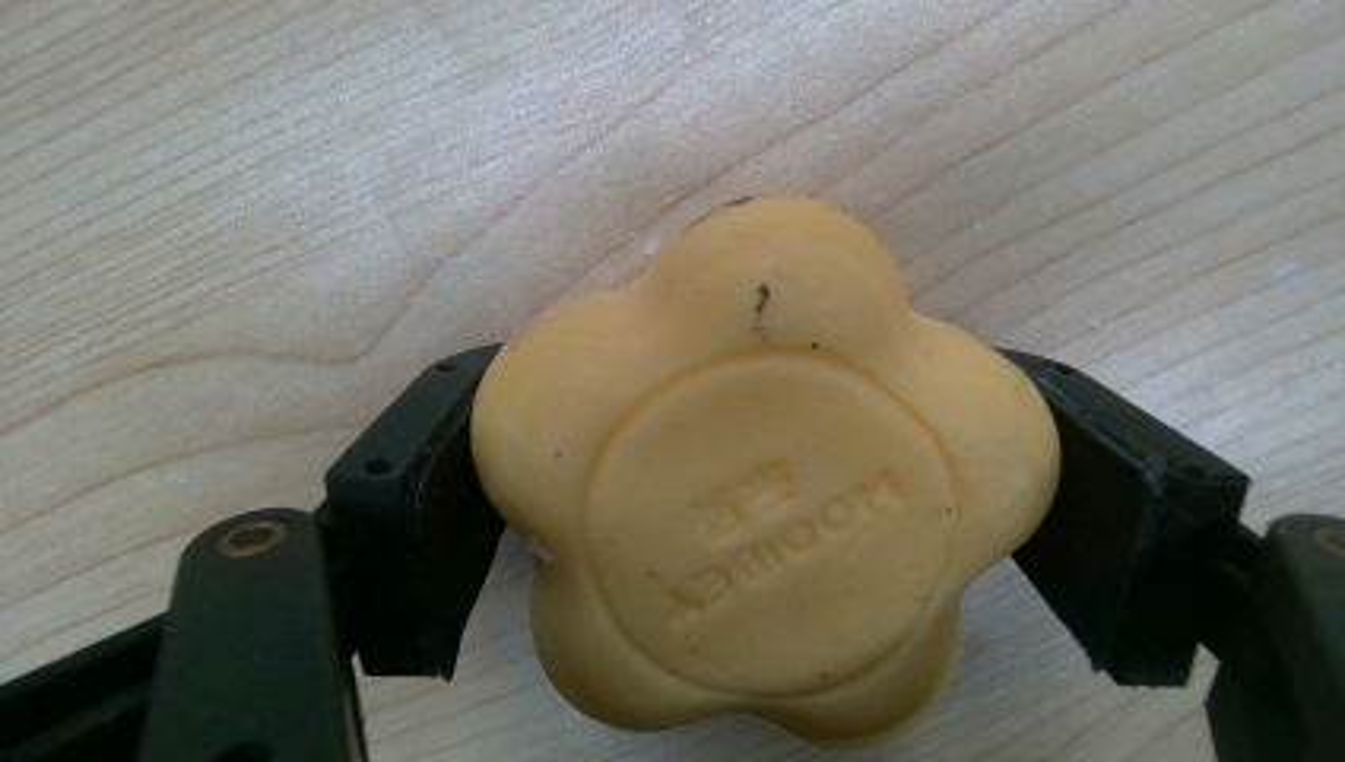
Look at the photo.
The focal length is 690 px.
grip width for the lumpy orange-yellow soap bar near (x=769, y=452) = 55 mm
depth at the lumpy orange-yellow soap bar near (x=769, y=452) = 61 mm
